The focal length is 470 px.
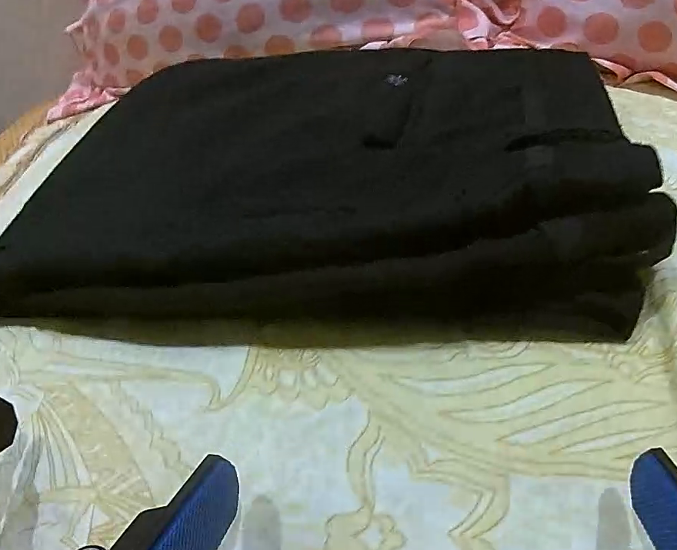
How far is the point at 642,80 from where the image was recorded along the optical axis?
29.5 cm

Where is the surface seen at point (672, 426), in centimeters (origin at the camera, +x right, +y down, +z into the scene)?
(9.6, 4.3, 10.8)

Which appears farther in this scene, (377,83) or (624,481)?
(377,83)

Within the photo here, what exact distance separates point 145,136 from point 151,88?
0.070 m

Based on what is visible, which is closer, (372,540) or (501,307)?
(372,540)

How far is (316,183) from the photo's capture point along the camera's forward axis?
7.33 inches

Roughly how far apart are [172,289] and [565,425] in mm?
132

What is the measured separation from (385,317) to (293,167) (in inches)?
3.21

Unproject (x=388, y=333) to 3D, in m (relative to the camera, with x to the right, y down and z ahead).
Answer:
(0.016, 0.019, 0.154)

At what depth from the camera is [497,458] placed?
0.377 feet

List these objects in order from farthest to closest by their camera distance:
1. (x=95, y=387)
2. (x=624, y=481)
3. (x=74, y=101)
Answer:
(x=74, y=101), (x=95, y=387), (x=624, y=481)

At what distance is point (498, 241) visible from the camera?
13.3 cm

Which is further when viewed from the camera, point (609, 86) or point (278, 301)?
point (609, 86)

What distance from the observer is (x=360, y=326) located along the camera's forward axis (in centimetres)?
15.8

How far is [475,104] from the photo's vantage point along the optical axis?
0.697ft

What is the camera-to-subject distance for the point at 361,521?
0.110 meters

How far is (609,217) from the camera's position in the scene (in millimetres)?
127

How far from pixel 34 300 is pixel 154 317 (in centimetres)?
6.5

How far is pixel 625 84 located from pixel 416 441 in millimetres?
328

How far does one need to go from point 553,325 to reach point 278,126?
160 millimetres

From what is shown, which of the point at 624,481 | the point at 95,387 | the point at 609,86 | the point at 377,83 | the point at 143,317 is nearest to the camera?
the point at 624,481

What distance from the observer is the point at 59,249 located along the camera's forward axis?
0.172 m

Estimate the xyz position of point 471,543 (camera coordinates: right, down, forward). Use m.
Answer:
(0.031, 0.066, 0.100)
